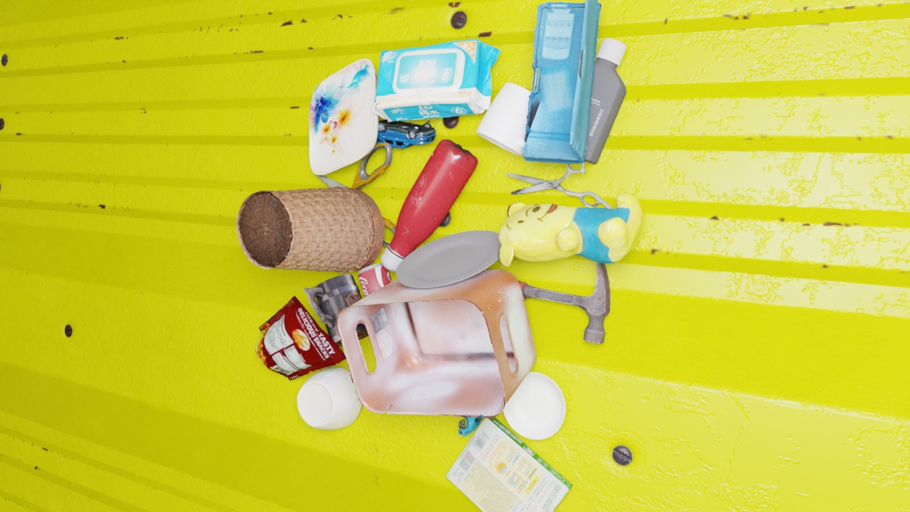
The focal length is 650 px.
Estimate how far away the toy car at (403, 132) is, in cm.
111.6
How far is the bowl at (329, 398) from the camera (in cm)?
118.0
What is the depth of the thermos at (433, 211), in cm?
108.3
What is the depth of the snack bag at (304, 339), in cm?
116.4
